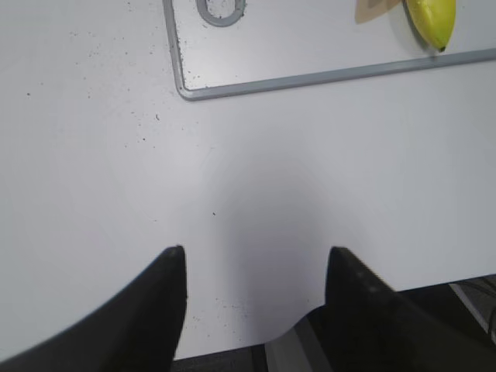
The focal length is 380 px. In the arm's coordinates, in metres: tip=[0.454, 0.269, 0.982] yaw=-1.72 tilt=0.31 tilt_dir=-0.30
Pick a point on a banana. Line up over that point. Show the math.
Banana: pixel (432, 15)
Where the gripper would land: (241, 200)
Gap right in the picture ≈ 0.147 m
Gap up in the picture ≈ 0.148 m
Picture right, in the arm's axes = (cos(yaw), sin(yaw)) = (cos(-1.72), sin(-1.72)) = (-0.149, -0.989)
Picture up, in the arm's axes = (-sin(yaw), cos(yaw)) = (0.989, -0.149)
Move = gap right * picture right + gap up * picture up = 0.147 * (-0.149, -0.989) + 0.148 * (0.989, -0.149) = (0.124, -0.167) m
Goal = tip + move = (0.454, 0.269) + (0.124, -0.167) = (0.578, 0.102) m
Length of the move = sqrt(0.124^2 + (-0.167)^2) = 0.208 m
Already lined up (within 0.02 m)? 0.208 >= 0.02, so no
